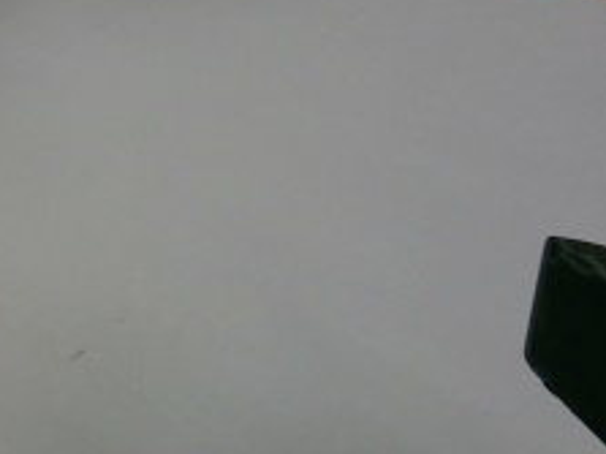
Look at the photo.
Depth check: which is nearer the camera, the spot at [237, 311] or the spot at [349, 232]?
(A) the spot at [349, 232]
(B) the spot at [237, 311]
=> B
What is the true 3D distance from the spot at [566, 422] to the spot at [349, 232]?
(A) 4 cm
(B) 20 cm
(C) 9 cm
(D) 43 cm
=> C
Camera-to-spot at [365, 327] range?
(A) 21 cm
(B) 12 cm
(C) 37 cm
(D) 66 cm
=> A
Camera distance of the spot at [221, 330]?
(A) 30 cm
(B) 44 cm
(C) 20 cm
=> C
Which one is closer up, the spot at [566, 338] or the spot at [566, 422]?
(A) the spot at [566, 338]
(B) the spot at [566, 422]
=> A
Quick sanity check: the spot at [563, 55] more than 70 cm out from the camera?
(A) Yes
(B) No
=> B
